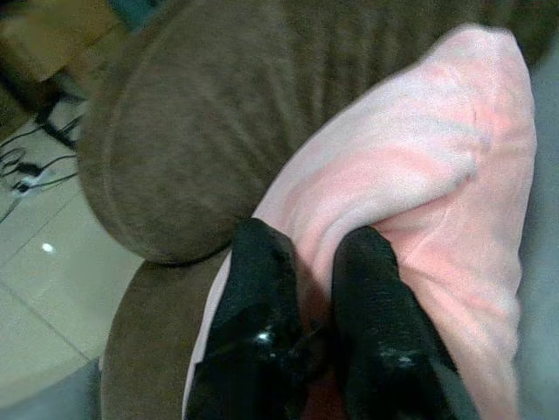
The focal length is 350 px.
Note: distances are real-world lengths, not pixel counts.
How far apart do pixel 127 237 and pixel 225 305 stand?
469 millimetres

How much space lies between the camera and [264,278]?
6.9 centimetres

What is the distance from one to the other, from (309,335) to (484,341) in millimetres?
57

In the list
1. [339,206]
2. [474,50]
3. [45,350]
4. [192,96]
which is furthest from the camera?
[45,350]

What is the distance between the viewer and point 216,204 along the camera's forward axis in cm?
51.4

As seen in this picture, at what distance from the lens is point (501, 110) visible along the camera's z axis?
0.151 meters

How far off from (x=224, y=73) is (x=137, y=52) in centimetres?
11.1

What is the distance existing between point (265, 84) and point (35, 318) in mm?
1041

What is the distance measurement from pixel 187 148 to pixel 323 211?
39.6cm

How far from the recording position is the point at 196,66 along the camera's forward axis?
1.423 ft

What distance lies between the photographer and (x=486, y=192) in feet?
0.409

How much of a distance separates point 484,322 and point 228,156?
417mm

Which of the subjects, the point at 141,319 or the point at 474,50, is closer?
the point at 474,50

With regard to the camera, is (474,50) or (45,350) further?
(45,350)

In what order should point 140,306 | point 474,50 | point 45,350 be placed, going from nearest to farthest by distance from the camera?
point 474,50 → point 140,306 → point 45,350

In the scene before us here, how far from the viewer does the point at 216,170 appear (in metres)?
0.486

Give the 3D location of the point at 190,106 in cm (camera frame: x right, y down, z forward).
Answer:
(-11.4, -12.5, 44.4)

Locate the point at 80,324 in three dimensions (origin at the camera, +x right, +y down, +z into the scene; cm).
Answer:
(-57.1, 33.1, 100.6)

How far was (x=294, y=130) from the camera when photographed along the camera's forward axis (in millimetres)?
476

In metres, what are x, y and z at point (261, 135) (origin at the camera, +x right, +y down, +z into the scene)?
(-0.028, -0.096, 0.478)

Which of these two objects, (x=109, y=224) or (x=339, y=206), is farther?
(x=109, y=224)

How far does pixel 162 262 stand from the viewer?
542 mm

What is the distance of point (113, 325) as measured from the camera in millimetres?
560
